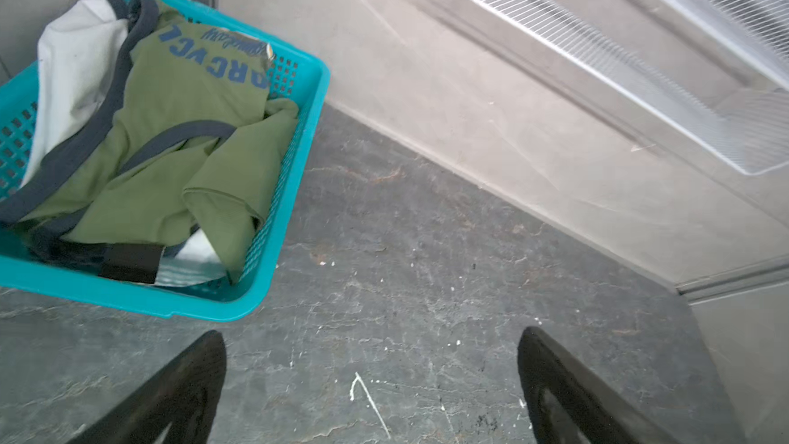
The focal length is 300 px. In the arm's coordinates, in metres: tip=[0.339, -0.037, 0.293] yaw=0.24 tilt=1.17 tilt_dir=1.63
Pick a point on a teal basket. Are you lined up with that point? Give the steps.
Teal basket: pixel (83, 289)
Spot straight below the gripper: (262, 410)
Error right in the image: about -0.147 m
Error up in the image: about 0.057 m
Image right, in the arm's axes = (cos(yaw), sin(yaw)) = (cos(0.24), sin(0.24)) = (0.971, 0.238)
Image up, in the arm's axes = (-sin(yaw), cos(yaw)) = (-0.238, 0.971)
Move = error right * image right + error up * image up = -0.147 * (0.971, 0.238) + 0.057 * (-0.238, 0.971) = (-0.156, 0.020) m
Target = tip + move = (0.339, -0.037) + (-0.156, 0.020) = (0.183, -0.017) m
Distance to move = sqrt((-0.156)^2 + 0.020^2) = 0.157 m
Lined up (within 0.02 m)? 0.157 >= 0.02, so no
